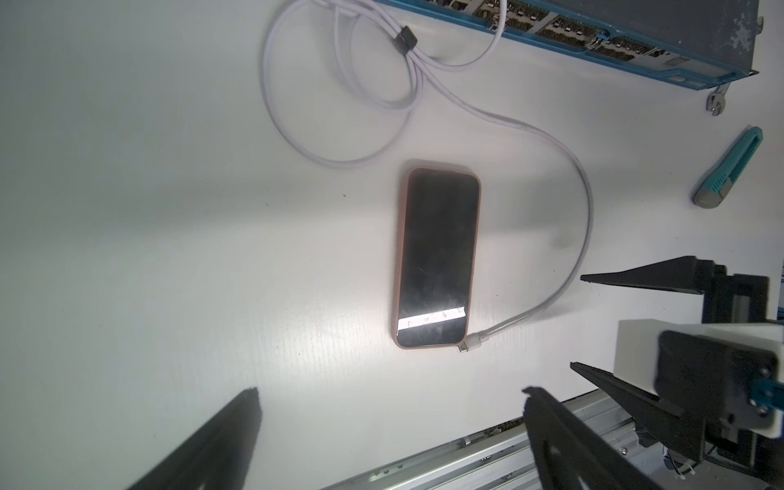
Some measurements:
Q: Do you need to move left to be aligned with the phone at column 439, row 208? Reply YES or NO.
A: NO
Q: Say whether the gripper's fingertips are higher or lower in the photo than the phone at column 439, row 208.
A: lower
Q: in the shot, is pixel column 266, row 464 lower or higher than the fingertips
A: lower
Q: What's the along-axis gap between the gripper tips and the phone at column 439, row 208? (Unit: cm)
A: 16.3 cm
